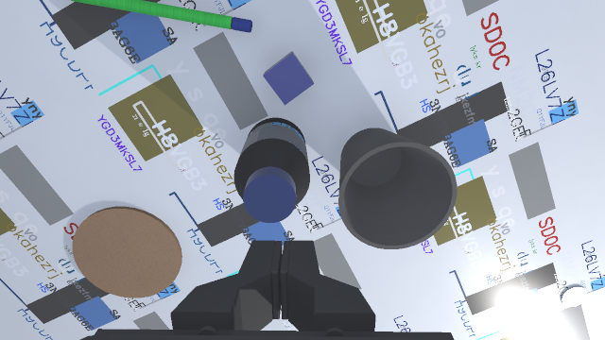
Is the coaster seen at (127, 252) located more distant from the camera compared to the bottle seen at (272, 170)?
yes
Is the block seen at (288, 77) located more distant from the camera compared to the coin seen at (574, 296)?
no
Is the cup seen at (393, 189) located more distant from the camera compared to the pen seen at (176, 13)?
yes
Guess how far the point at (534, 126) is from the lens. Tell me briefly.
0.298 metres from the camera.
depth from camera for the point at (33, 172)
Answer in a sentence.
That's 0.298 metres.
